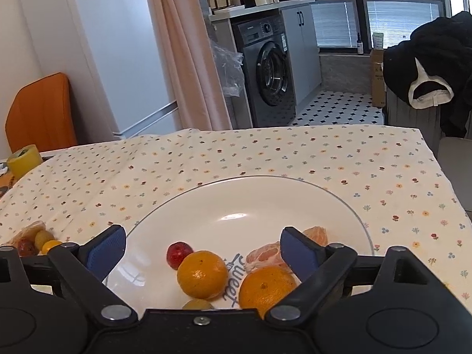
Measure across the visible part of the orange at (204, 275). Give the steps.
True size ~ 4.0 cm
Endpoints: (176, 275), (228, 275)
Apparent size = 228 - 176 = 52 px
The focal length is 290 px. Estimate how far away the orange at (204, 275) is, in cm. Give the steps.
Depth = focal length * true size / apparent size = 290 * 4.0 / 52 = 22.3 cm
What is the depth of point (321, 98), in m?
2.378
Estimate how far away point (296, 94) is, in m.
2.146
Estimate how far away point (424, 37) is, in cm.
72.2
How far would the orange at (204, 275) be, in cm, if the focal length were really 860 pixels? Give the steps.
Depth = focal length * true size / apparent size = 860 * 4.0 / 52 = 66.2 cm
